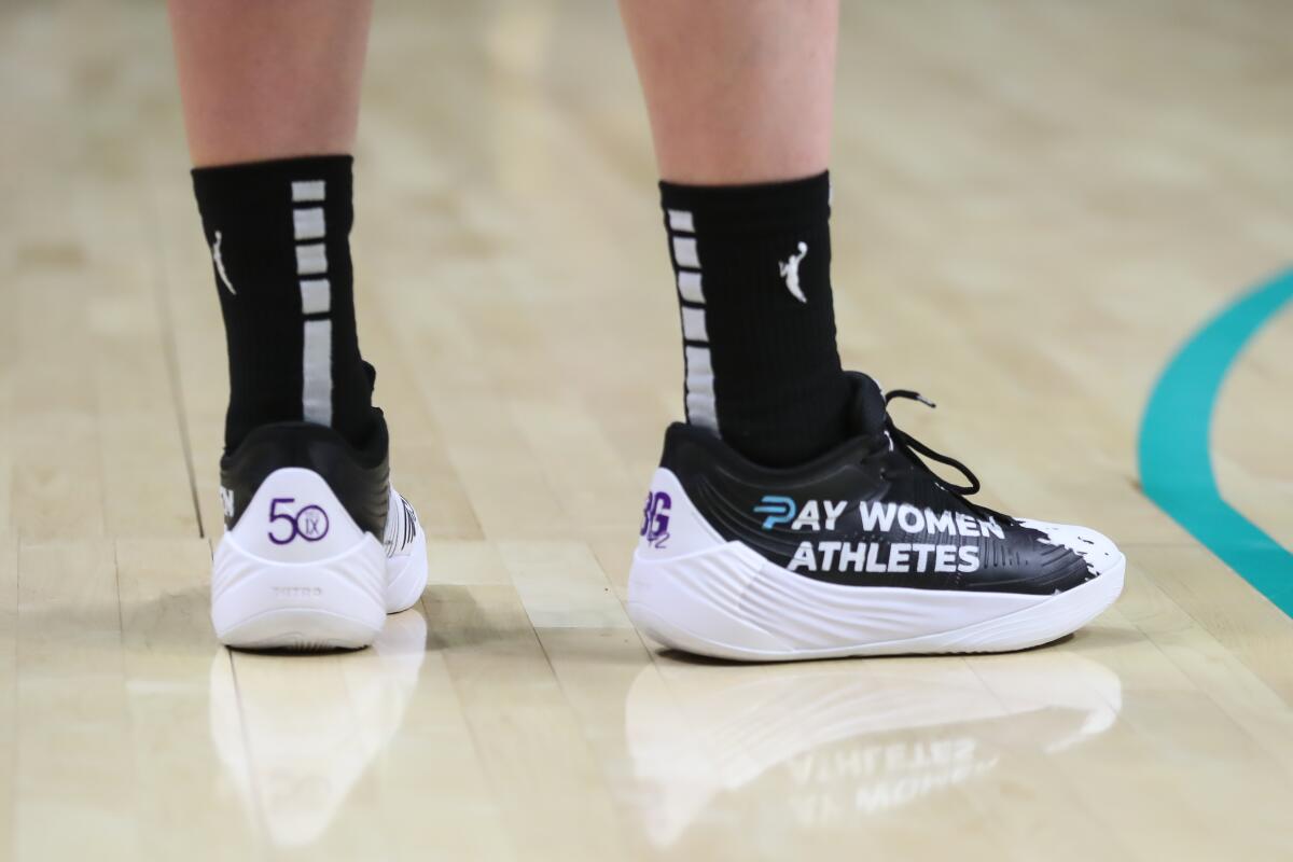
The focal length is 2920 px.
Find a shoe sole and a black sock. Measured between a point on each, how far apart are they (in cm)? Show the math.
Shoe sole: at (840, 615), depth ≈ 182.0 cm
Black sock: at (286, 295), depth ≈ 179.5 cm
Offset in the image plane ≈ 39.6 cm
Depth offset = 182.0 − 179.5 = 2.5 cm
Straight-line distance = √(offset in the image plane² + depth offset²) = √(39.6² + 2.5²) = 39.7 cm
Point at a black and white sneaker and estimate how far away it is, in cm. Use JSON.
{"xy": [849, 552], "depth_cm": 181.5}
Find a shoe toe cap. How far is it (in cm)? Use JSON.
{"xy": [1080, 543], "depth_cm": 188.2}
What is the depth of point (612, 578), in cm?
201.2
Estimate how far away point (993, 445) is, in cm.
236.2
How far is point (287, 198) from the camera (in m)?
1.779
